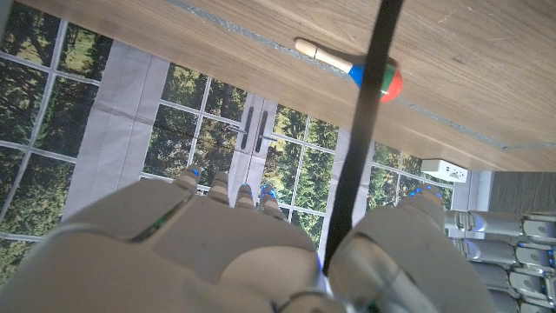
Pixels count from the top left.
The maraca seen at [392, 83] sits 30.2 centimetres from the camera.
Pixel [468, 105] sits 36.6 centimetres from the camera.
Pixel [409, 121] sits 48.7 centimetres from the camera.
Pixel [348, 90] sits 43.4 centimetres from the camera.
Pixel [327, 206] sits 64.6 centimetres from the camera.
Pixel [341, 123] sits 62.2 centimetres from the camera.
